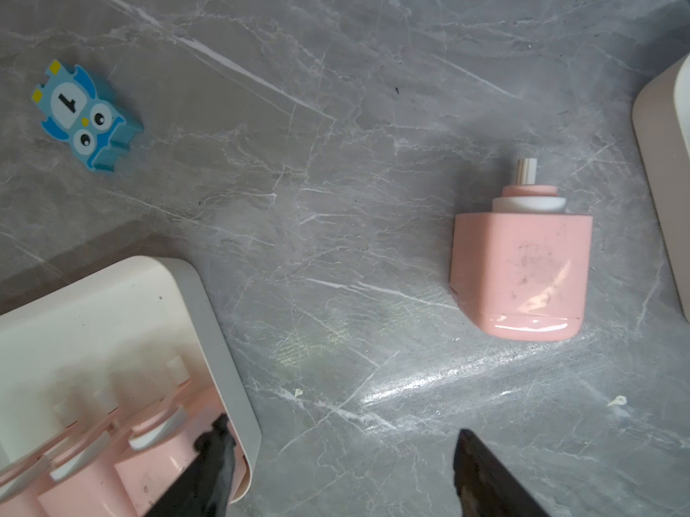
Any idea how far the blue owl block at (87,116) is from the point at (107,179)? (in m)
The Euclidean distance from the blue owl block at (87,116) to the point at (107,179) measures 0.045 m.
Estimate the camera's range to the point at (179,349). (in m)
The estimated depth of the point at (179,349) from the camera is 0.274 m.
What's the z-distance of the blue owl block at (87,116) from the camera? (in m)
In this image, the depth of the blue owl block at (87,116) is roughly 0.242 m.
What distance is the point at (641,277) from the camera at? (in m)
The point at (641,277) has a depth from the camera of 0.230 m.
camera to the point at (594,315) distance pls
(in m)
The distance between the lens and the point at (594,315) is 0.237 m.
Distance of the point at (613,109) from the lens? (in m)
The point at (613,109) sits 0.220 m from the camera.
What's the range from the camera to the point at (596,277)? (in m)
Along the camera's viewing axis, the point at (596,277) is 0.234 m out.
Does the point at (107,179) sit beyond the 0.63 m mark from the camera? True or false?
False
